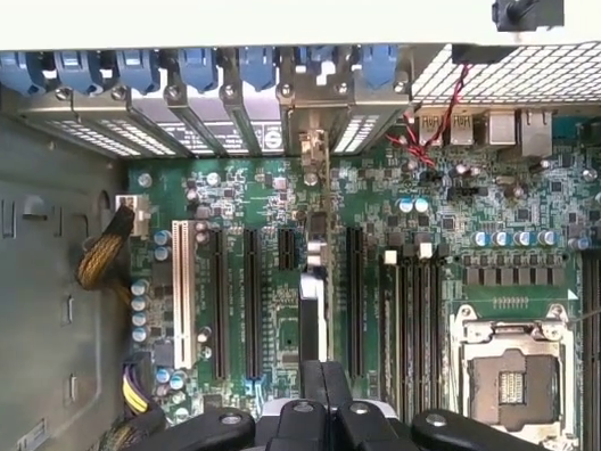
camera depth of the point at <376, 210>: 270 millimetres
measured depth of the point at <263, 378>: 269 millimetres
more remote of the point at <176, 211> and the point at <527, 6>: the point at <176, 211>
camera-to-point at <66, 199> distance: 211 millimetres
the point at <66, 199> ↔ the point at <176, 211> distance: 68 millimetres
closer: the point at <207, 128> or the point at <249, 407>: the point at <207, 128>
